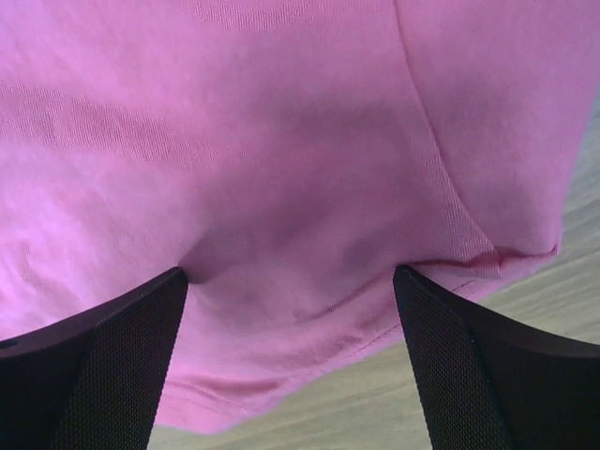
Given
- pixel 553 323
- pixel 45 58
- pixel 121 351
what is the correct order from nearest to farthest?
pixel 121 351 → pixel 45 58 → pixel 553 323

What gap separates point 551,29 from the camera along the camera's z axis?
104 mm

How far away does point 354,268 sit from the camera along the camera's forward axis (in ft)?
0.487

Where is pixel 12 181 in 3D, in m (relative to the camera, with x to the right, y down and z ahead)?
(-0.118, -0.019, 0.148)

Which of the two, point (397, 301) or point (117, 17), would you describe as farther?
point (397, 301)

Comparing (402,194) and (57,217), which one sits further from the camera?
(57,217)

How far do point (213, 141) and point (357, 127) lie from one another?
0.168 feet

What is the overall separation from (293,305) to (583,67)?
0.422 ft

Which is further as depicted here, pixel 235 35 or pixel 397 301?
pixel 397 301

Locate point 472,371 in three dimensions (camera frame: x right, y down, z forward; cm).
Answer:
(3.8, 3.3, 8.3)

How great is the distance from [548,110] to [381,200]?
0.193ft

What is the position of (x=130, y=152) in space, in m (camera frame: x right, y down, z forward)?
(-0.064, -0.028, 0.136)

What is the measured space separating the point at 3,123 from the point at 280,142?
106 mm

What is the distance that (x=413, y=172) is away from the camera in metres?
0.129

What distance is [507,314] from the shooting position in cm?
15.4

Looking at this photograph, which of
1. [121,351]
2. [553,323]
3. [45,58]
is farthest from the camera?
[553,323]

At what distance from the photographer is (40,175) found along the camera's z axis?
14.5 cm

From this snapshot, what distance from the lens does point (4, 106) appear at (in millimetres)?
135

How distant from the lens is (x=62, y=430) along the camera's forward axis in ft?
0.245

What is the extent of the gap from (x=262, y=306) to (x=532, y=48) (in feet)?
0.434

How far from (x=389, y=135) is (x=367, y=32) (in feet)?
0.107

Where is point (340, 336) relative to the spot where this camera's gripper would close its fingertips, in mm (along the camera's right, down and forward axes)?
(23, 29, 16)

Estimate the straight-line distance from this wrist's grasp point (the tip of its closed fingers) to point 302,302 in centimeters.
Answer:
1.6

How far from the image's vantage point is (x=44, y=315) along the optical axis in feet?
0.576

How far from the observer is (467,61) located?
0.362ft

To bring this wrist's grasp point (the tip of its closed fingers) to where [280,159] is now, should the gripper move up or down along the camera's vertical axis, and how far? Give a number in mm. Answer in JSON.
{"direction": "up", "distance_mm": 44}

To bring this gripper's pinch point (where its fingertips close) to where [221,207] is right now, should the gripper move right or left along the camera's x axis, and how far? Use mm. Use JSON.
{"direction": "left", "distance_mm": 25}
